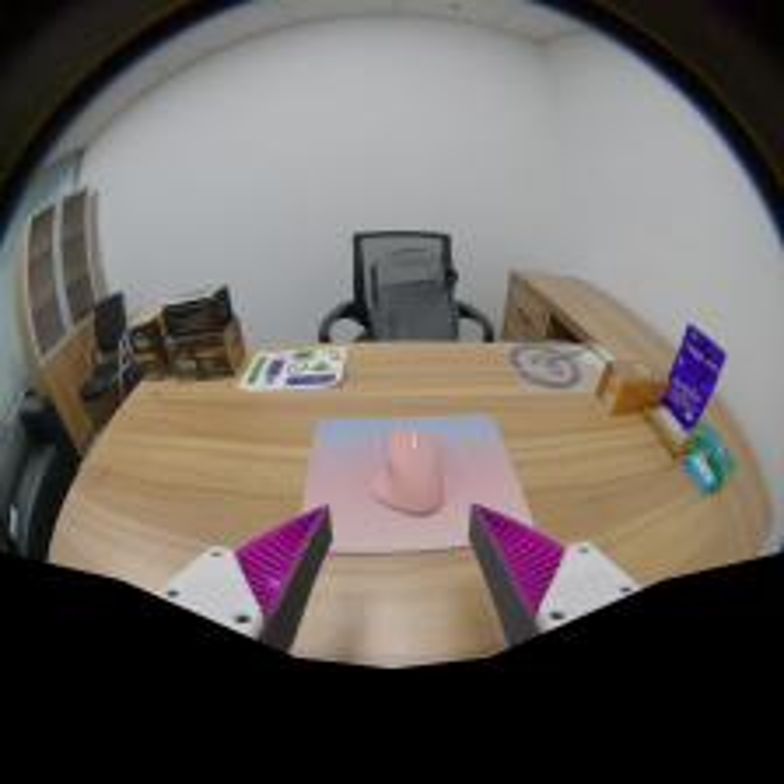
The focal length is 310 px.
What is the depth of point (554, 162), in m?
1.197
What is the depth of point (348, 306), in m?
1.200
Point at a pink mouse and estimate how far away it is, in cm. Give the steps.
Location: (411, 481)
Opposite edges: (383, 470), (439, 470)
Size in the image = 439 - 383 = 56 px
Actual size ~ 6.2 cm
Depth = focal length * actual size / size in the image = 310 * 6.2 / 56 = 34.3 cm
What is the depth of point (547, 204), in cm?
136.6
